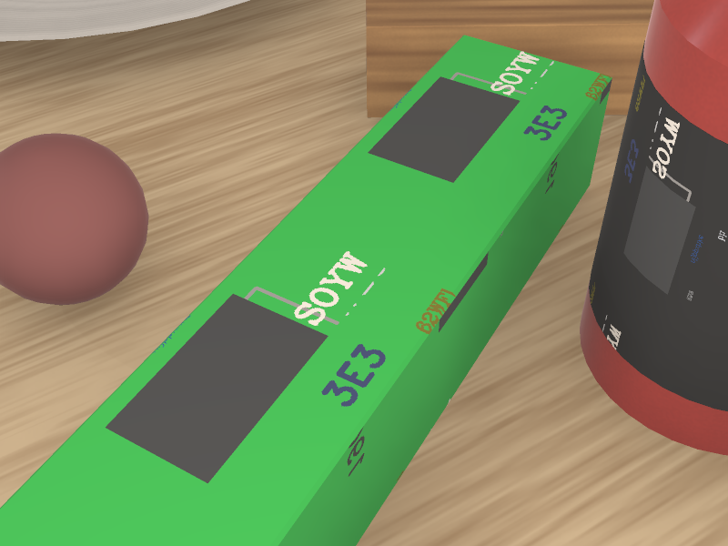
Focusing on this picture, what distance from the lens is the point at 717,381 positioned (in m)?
0.188

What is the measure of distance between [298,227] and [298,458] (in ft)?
0.197

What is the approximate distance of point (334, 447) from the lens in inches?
6.28

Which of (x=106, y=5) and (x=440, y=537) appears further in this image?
(x=106, y=5)

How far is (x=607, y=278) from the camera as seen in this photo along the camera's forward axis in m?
0.201

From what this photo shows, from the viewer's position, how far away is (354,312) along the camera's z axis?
0.182m

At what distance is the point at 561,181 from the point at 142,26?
0.154m

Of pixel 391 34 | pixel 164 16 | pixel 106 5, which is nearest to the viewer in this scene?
pixel 391 34

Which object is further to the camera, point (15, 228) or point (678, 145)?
point (15, 228)

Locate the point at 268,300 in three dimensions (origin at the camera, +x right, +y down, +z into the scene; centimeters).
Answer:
(-1.9, 0.6, 18.5)

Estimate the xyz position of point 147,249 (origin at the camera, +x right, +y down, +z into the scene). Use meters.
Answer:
(-0.060, -0.006, 0.252)

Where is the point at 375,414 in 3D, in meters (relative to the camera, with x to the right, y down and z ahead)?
(0.002, 0.026, 0.167)

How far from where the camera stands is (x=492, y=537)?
0.189 meters

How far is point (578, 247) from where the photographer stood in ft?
0.824

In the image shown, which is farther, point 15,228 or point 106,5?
point 106,5

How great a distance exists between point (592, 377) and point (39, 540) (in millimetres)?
130

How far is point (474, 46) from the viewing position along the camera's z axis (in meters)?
0.254

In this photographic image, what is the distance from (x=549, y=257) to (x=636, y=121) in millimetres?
75

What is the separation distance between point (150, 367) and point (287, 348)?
0.085 feet

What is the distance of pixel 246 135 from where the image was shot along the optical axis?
29.0cm

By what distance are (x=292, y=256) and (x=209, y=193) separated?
0.274 ft

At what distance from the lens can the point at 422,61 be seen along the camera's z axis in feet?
0.922

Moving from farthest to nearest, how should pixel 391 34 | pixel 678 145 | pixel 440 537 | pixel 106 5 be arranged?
1. pixel 106 5
2. pixel 391 34
3. pixel 440 537
4. pixel 678 145
